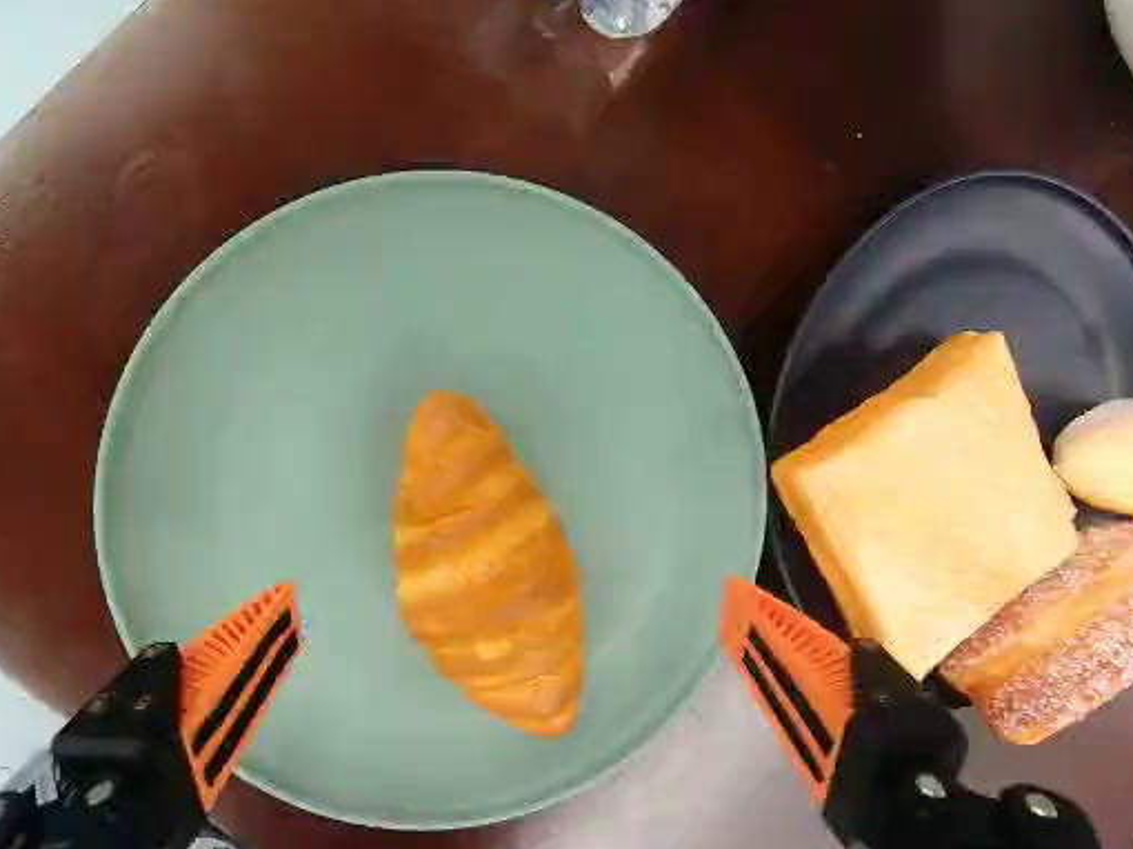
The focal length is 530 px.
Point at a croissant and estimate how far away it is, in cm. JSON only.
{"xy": [485, 565], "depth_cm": 17.8}
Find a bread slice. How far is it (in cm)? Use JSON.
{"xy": [934, 496], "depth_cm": 21.5}
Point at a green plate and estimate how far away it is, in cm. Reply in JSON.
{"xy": [223, 378], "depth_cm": 18.9}
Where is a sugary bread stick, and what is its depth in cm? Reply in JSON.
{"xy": [1089, 632], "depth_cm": 21.5}
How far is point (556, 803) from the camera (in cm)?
24.4
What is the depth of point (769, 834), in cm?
26.6
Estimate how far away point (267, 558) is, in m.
0.204
